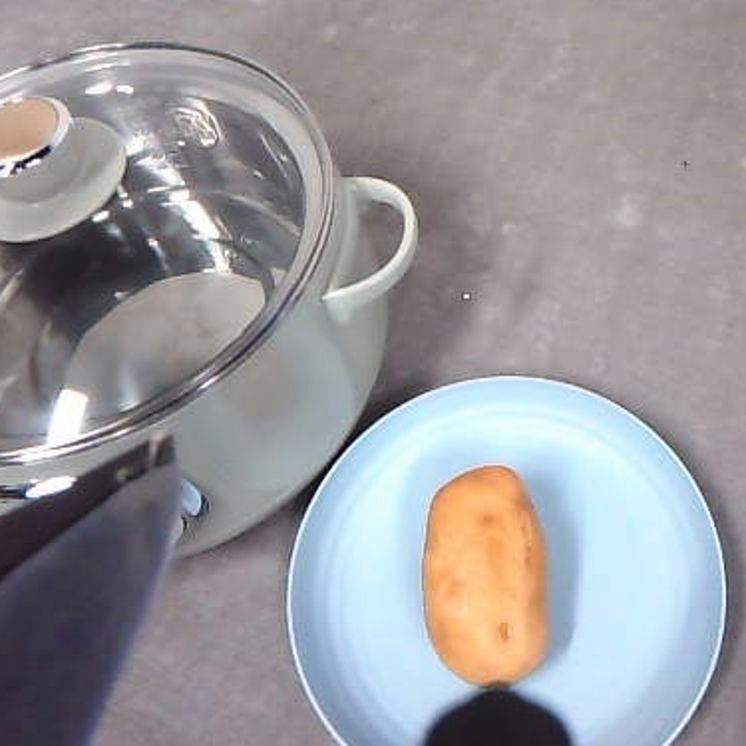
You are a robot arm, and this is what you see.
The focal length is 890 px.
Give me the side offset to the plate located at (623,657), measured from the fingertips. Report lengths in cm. 1.1 centimeters right.
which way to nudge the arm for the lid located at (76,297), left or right Left.
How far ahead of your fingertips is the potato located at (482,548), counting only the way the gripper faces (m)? 0.203 meters.
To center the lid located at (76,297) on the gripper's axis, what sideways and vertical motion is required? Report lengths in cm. 22.7 centimeters left, 11.6 centimeters down.
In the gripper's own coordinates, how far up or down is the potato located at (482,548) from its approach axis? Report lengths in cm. 17.2 centimeters down.
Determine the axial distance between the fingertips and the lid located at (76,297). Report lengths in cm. 35.2 centimeters.
